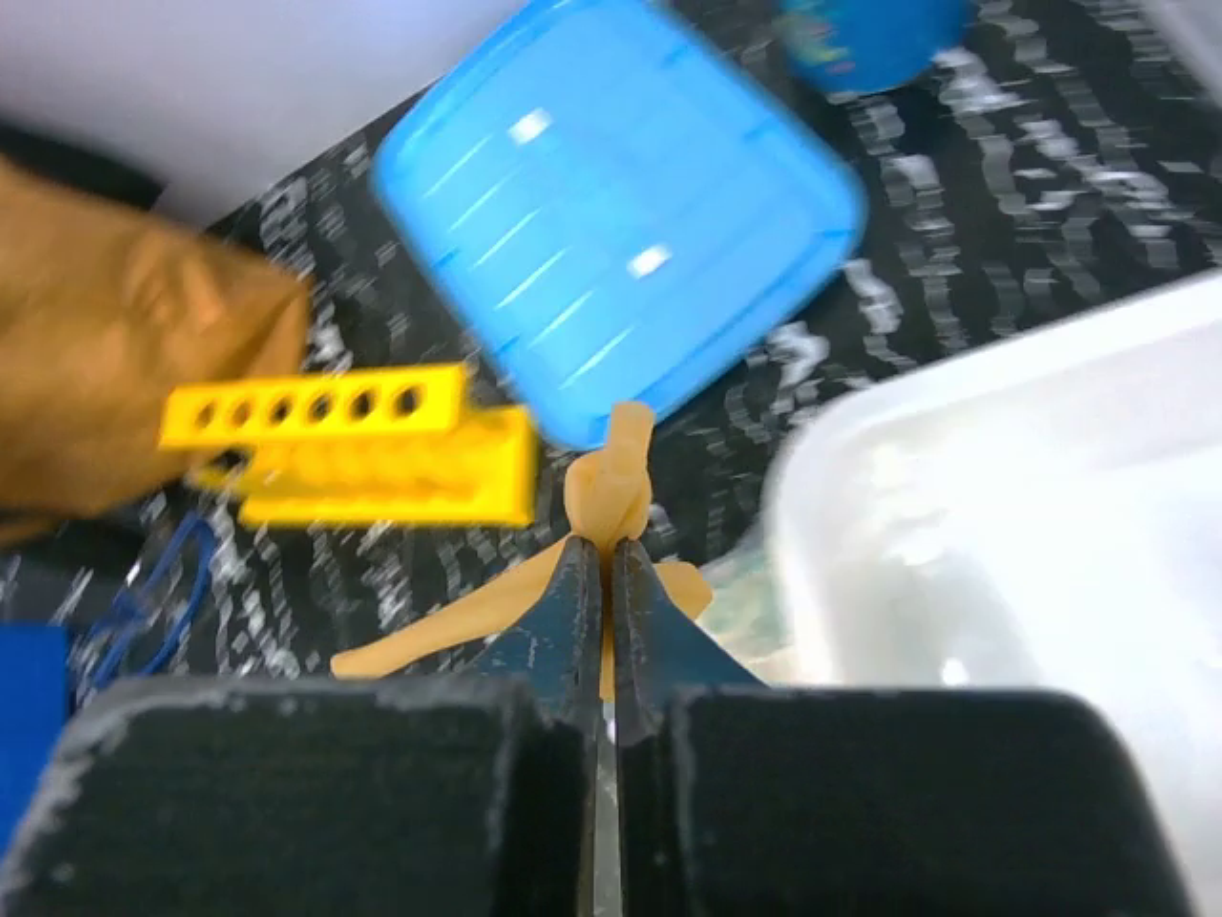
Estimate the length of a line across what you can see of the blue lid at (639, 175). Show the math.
Real size: about 25.0 cm
Opposite edges: (466, 321), (752, 82)
Size in pixels = sqrt((752 - 466)^2 + (321 - 82)^2) = 373 px
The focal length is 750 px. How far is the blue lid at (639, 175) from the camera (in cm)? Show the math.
Distance = focal length * real size / size in pixels = 750 * 25.0 / 373 = 50.3 cm
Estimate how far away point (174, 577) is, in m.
0.577
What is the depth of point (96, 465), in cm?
53.2
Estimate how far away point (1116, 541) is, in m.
0.366
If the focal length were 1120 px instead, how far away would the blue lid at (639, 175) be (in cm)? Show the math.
Distance = focal length * real size / size in pixels = 1120 * 25.0 / 373 = 75.1 cm
